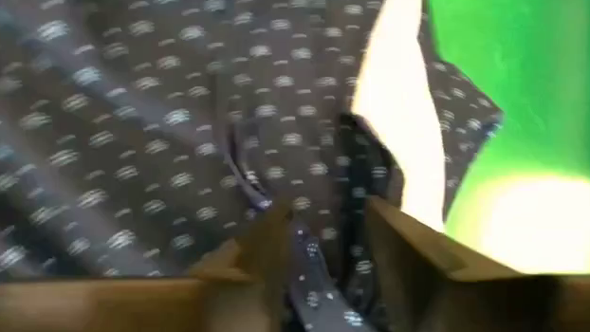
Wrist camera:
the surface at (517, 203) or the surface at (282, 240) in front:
the surface at (282, 240)
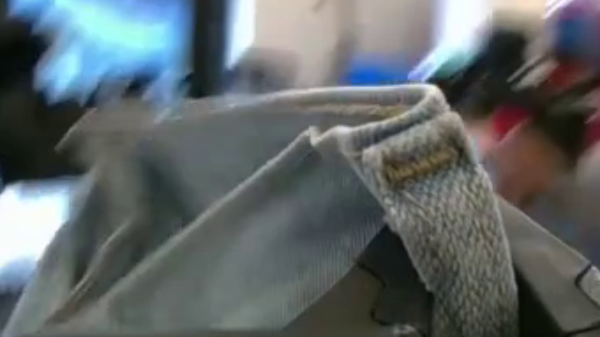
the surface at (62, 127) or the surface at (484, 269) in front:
the surface at (484, 269)
